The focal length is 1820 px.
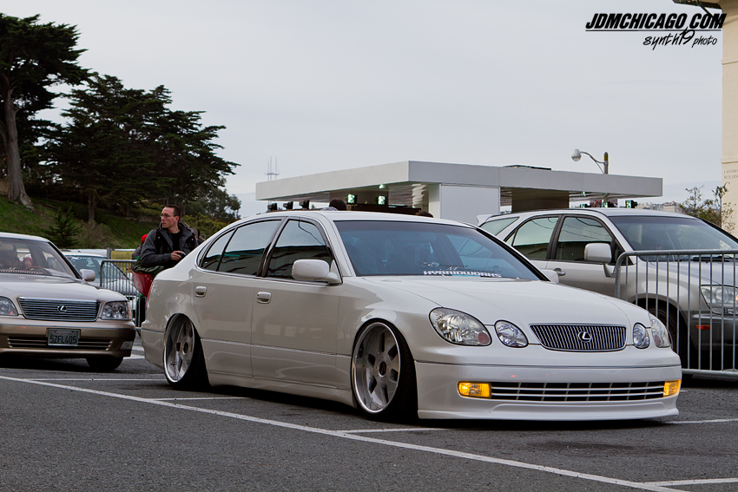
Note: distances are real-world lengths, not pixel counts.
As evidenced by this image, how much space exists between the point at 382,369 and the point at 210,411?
4.56ft

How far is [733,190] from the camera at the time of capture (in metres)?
75.3

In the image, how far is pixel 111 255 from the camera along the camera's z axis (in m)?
35.2

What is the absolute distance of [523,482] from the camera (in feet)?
26.1

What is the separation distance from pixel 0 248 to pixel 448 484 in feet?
46.4

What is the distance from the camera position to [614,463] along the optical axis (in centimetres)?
885

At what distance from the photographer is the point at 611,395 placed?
11.1 m

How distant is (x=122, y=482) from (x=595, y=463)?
7.77ft

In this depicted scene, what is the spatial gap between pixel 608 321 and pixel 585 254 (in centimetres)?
588

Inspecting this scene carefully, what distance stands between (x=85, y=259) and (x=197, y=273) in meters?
20.8

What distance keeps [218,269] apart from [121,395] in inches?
57.8

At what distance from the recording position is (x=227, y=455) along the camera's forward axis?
904 centimetres

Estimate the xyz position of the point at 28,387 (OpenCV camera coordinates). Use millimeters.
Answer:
(-2732, 1135, 14598)

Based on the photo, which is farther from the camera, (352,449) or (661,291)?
(661,291)

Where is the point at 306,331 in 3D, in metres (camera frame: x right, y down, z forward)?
(-0.44, 0.60, 12.71)

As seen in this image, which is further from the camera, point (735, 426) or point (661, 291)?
point (661, 291)

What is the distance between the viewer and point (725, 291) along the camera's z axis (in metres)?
16.3

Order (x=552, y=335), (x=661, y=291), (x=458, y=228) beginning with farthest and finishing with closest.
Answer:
(x=661, y=291) > (x=458, y=228) > (x=552, y=335)

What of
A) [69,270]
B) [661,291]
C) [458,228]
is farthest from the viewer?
[69,270]

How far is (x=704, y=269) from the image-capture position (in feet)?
54.2

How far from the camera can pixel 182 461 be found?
346 inches

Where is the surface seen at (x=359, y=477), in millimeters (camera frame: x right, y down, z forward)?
(-44, 1033, 8112)
